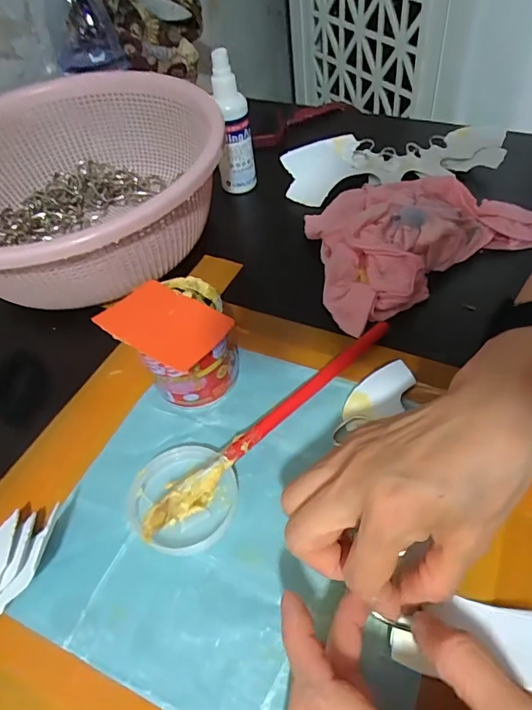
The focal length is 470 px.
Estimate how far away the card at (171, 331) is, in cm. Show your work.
Edge pixels: (92, 319), (233, 323)
Physical span across the line of sight: about 9.2 cm
Span in the image = sqrt((233 - 92)^2 + (323 - 319)^2) = 141 px
Distance = focal length * physical span / span in the image = 470 * 9.2 / 141 = 30.7 cm
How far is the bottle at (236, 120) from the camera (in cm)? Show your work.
Edge pixels: (223, 47), (240, 195)
Physical span across the line of sight: about 14.7 cm
Span in the image = sqrt((240 - 223)^2 + (195 - 47)^2) = 149 px
Distance = focal length * physical span / span in the image = 470 * 14.7 / 149 = 46.4 cm
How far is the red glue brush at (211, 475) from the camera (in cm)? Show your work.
Edge pixels: (142, 526), (385, 332)
Physical span across the line of sight: about 21.4 cm
Span in the image = sqrt((385 - 142)^2 + (526 - 332)^2) = 311 px
Distance = focal length * physical span / span in the image = 470 * 21.4 / 311 = 32.3 cm
